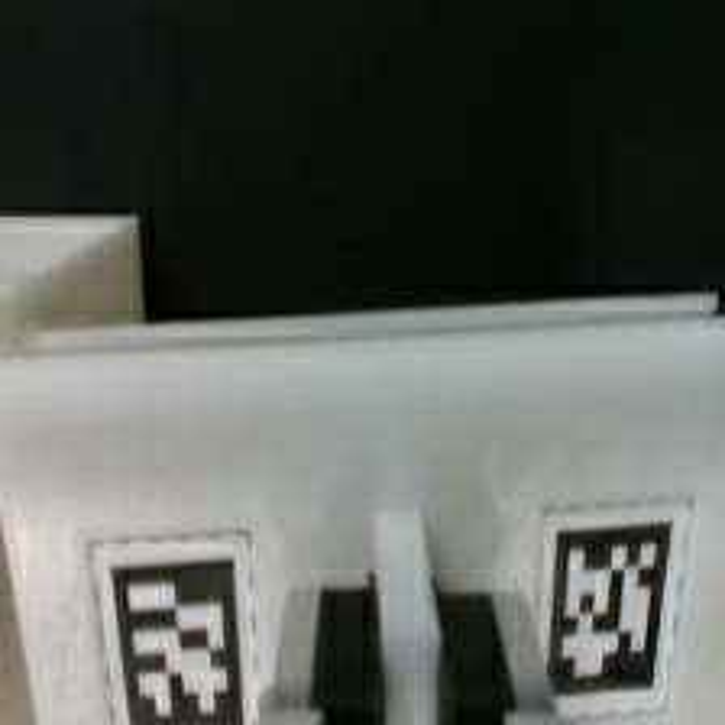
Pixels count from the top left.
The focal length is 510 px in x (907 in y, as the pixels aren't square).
Camera-to-spot at pixel (x=432, y=503) range? (in cm)

It's 10.9cm away.

am i right that the spot at pixel (x=619, y=467) is further from camera than the spot at pixel (x=402, y=224)
True or false?

false

does the spot at pixel (x=532, y=166) sit further than 10cm away from the lens
True or false?

true

Give me the depth of the spot at pixel (x=610, y=59). (in cm)

The depth is 13.0cm.

what depth is the spot at pixel (x=205, y=577) at
(in cm)

It's about 11.0cm away.

